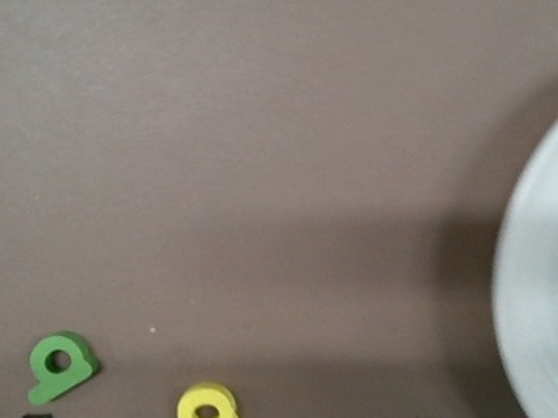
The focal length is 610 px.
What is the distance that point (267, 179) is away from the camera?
10.19 inches

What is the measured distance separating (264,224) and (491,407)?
128 mm

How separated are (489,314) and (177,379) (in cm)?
13.9

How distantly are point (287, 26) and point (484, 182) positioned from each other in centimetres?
10.5

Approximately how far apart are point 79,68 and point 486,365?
0.707 feet

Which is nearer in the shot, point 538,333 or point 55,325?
point 538,333

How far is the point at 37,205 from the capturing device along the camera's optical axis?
26.3 centimetres

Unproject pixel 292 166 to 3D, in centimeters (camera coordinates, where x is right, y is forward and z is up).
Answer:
(0.6, 25.8, 1.8)

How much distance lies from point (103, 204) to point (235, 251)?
60 mm

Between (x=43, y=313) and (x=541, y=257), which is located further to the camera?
(x=43, y=313)

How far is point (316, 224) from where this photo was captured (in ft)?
0.854

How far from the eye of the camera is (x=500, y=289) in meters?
0.235

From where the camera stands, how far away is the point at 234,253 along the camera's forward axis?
0.263m

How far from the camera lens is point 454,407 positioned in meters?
0.267

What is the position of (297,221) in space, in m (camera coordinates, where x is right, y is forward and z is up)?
(0.008, 0.260, -0.005)

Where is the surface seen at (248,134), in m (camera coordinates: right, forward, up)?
(-0.013, 0.257, 0.031)

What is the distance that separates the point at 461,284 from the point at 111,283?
0.496 ft

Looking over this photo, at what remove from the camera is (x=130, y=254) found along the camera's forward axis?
26.5 cm

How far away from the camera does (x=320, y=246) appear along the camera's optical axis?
0.261 meters

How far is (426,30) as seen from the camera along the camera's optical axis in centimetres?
25.0
